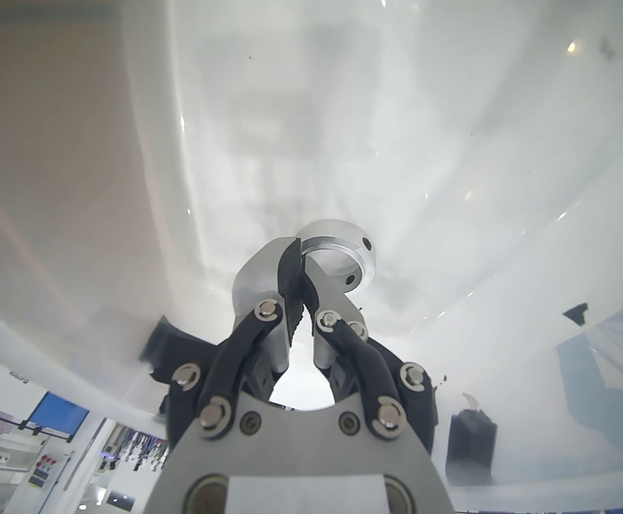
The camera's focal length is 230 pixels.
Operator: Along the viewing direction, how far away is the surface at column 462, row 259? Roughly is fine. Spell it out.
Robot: Twelve centimetres
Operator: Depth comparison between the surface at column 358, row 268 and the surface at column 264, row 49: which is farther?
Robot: The surface at column 358, row 268
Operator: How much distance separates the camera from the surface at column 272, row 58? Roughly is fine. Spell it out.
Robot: Eight centimetres
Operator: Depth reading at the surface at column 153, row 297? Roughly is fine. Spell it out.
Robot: Sixteen centimetres
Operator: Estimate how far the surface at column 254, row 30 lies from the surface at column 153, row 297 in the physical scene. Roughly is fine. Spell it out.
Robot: Sixteen centimetres
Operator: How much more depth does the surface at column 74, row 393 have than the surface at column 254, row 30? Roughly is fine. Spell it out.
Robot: Three centimetres
